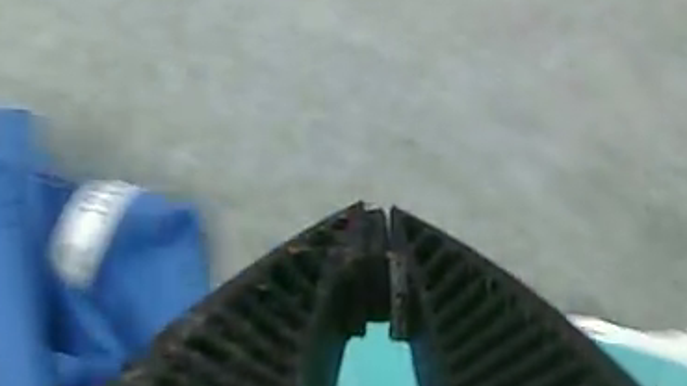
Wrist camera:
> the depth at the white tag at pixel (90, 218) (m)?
0.251 metres.
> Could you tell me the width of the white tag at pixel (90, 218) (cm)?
1.6 centimetres.
